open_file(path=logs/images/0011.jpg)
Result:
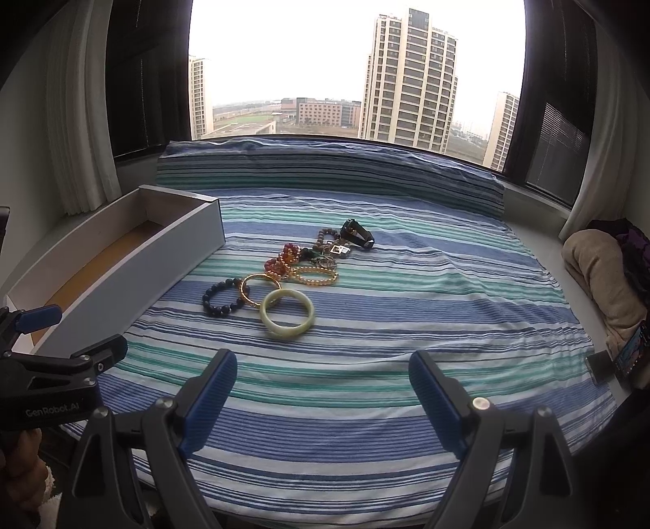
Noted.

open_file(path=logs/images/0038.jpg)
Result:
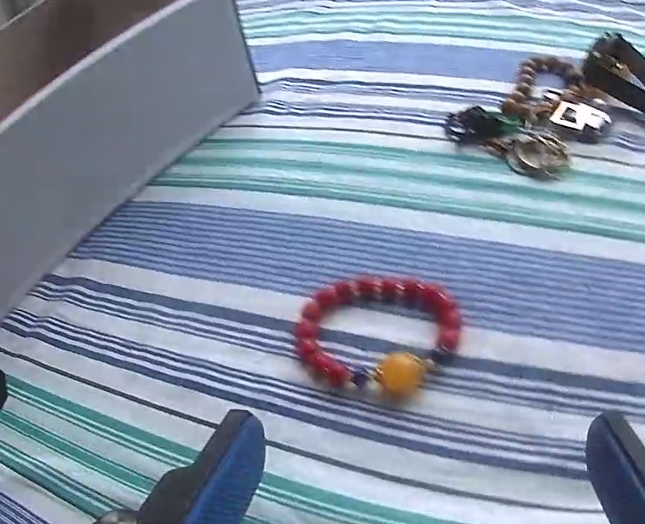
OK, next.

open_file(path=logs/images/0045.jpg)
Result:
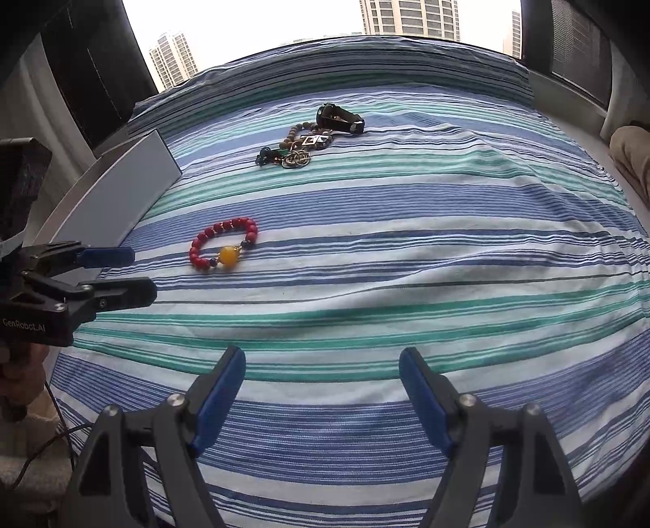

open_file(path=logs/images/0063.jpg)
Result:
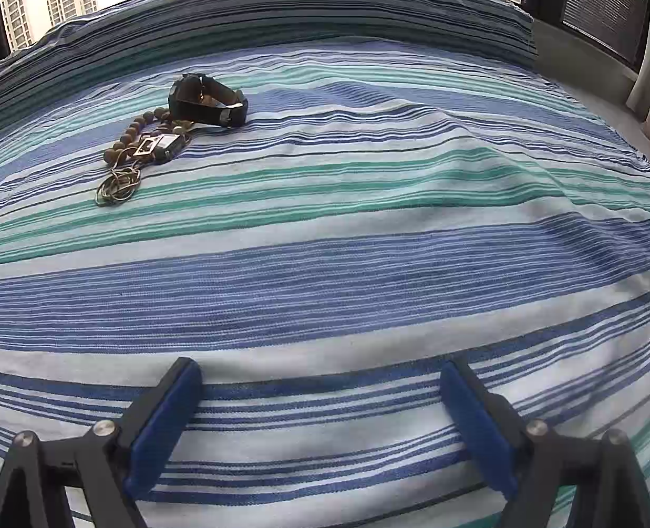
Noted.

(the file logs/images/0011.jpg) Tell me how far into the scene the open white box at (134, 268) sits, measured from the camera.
Approximately 0.292 m.

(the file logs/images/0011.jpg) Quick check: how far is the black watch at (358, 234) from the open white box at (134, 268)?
Approximately 0.417 m.

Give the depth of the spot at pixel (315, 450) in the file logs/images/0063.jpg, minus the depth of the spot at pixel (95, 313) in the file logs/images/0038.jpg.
-0.187 m.

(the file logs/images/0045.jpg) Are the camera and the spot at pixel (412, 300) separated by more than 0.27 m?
No.

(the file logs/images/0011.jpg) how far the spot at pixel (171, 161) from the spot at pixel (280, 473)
Approximately 0.881 m.

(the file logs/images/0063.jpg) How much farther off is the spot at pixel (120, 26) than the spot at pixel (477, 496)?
Approximately 0.253 m.

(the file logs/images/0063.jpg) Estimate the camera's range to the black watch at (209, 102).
Approximately 0.235 m.

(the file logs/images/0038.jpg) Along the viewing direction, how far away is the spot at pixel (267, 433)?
Approximately 0.216 m.

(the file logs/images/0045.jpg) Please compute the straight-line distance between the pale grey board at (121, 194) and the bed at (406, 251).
Approximately 0.373 m.

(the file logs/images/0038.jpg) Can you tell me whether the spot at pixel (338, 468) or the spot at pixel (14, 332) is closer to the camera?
The spot at pixel (338, 468).

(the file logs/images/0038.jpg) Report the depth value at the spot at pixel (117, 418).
Approximately 0.236 m.

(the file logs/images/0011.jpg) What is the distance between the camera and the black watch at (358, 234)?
Approximately 0.505 m.

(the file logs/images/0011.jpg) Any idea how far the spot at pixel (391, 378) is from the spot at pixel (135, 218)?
Approximately 0.681 m.

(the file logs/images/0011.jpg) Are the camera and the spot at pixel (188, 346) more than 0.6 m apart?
No.

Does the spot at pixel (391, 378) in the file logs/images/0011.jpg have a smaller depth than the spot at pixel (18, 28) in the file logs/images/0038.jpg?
Yes.

